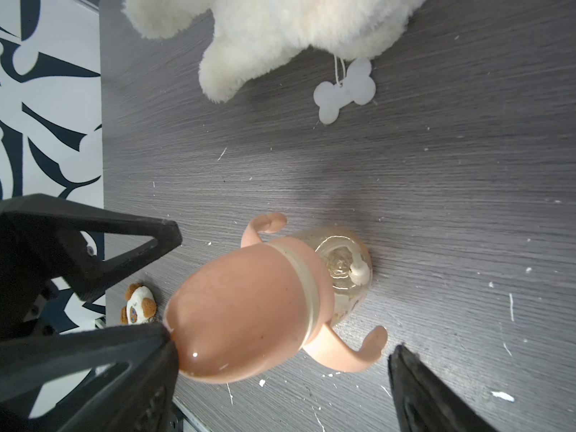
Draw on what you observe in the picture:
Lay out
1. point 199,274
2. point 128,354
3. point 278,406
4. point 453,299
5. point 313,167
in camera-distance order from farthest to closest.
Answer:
point 278,406 → point 313,167 → point 453,299 → point 199,274 → point 128,354

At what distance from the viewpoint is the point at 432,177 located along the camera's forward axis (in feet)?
0.585

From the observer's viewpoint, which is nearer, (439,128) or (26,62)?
(439,128)

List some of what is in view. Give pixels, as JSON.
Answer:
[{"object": "handle ring", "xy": [343, 353]}]

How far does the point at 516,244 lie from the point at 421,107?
0.108 m

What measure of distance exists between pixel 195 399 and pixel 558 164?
19.11 inches

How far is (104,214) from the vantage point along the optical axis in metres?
0.143

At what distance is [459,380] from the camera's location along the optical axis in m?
0.171

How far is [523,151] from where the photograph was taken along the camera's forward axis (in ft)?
0.488

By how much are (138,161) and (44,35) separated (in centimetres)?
37.2

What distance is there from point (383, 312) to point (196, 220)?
0.275 meters

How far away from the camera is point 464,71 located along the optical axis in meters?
0.166

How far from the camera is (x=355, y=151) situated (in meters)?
0.213

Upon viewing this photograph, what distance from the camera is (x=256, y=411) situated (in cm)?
29.7

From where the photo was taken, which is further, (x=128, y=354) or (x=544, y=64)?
(x=544, y=64)

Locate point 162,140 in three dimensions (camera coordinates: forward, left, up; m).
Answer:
(0.409, 0.210, 0.118)

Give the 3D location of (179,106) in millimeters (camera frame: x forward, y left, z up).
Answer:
(374, 166, 156)

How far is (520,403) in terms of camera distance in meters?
0.152
